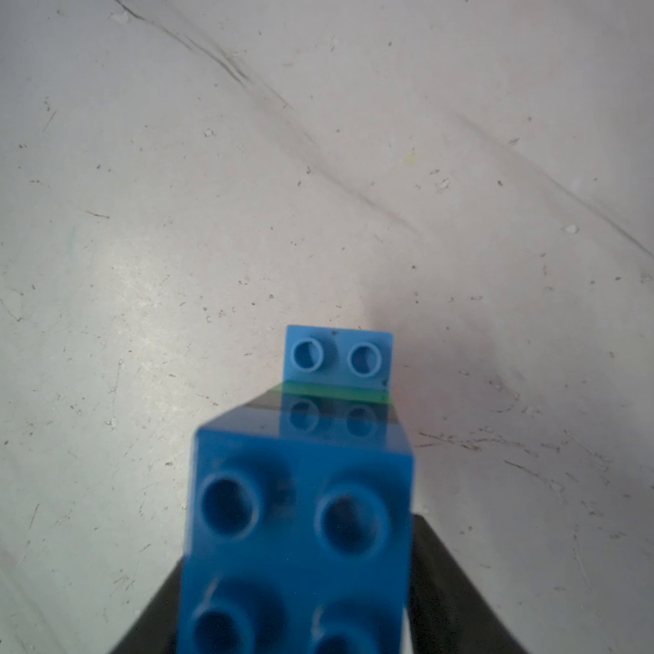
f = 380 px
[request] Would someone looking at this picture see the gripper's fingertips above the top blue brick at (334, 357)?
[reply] No.
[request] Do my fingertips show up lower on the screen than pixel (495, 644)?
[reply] No.
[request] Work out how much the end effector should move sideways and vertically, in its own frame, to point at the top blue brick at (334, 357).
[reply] You'd move 0.006 m right and 0.030 m up.
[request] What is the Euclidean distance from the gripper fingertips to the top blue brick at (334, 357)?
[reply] 0.046 m, roughly.
